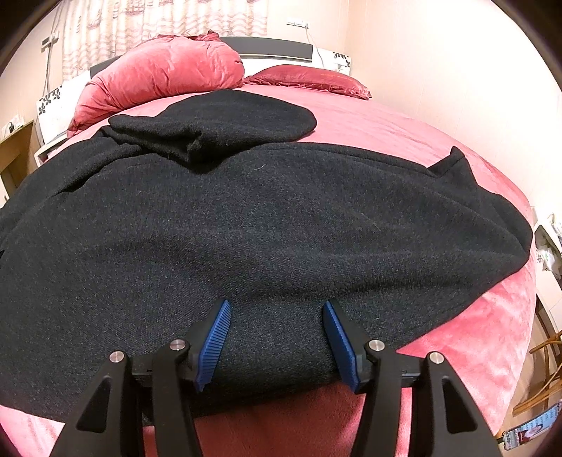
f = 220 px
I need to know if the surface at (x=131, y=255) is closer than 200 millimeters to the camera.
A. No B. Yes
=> B
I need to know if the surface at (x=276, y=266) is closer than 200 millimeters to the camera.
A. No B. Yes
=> B
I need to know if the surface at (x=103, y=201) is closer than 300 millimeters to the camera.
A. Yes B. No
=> A
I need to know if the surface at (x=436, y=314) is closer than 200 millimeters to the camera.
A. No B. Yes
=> B
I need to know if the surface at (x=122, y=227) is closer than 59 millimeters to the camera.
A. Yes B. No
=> B
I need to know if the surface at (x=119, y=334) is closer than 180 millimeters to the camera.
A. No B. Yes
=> B
